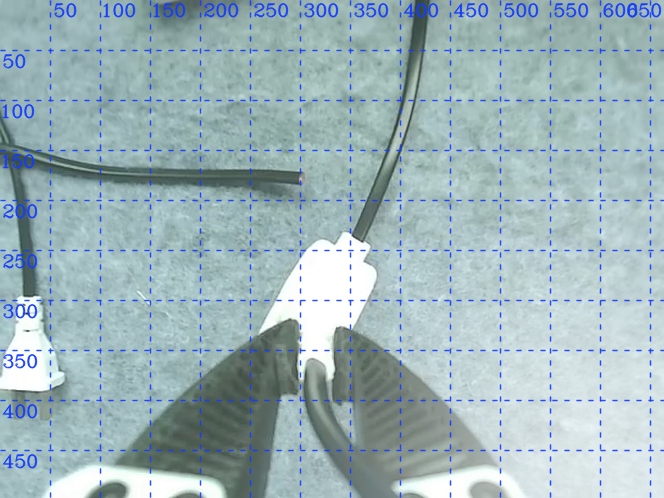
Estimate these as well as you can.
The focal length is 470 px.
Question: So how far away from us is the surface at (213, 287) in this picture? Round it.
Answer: 0.19 m

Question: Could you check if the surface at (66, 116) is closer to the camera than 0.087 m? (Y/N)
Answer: N

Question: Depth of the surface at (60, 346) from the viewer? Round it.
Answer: 0.20 m

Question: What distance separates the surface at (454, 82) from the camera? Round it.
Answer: 0.17 m

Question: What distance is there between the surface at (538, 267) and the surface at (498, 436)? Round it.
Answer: 0.07 m

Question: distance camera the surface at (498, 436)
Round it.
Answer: 0.19 m

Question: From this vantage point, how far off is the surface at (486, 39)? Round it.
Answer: 0.17 m

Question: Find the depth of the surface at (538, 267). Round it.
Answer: 0.18 m

